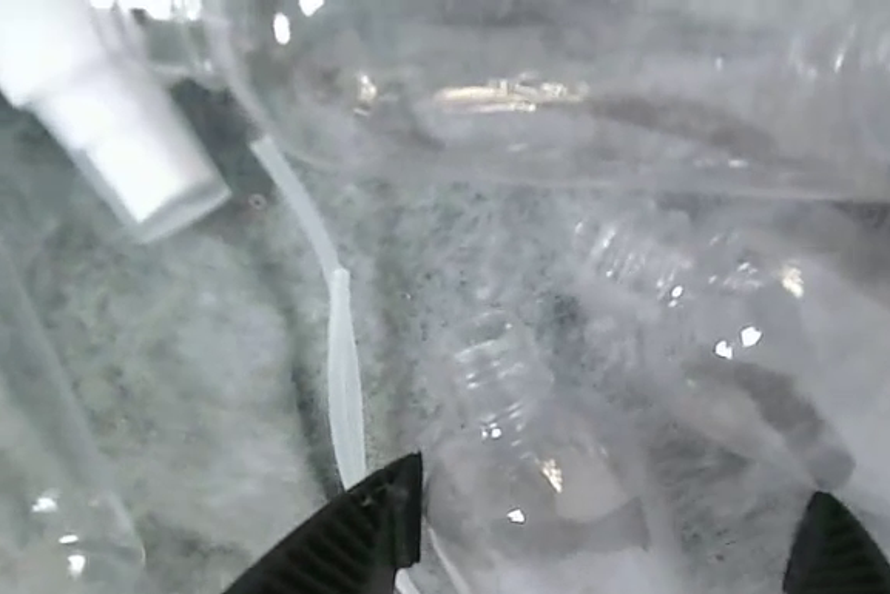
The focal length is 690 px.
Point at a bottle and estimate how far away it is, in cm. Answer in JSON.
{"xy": [549, 525], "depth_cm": 13.6}
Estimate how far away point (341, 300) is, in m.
0.131
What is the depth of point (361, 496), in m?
0.114
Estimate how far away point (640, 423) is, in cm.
14.3
